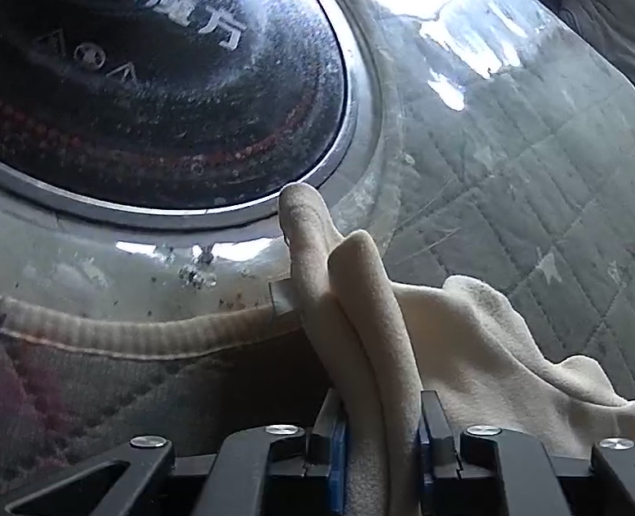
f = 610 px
<question>Would you say the point at (103, 210) or the point at (516, 495) is farther from the camera?</question>
<answer>the point at (103, 210)</answer>
<question>Give a pixel on a round black induction cooktop, and its distance along the optical axis in millimeters.</question>
<answer>(107, 32), 209mm</answer>
<question>How much distance separates the camera from the cream cloth seen at (378, 335)? No need to be exact.</question>
<answer>145mm</answer>
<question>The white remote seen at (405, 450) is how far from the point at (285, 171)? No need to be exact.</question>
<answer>There isn't a white remote in this view.</answer>
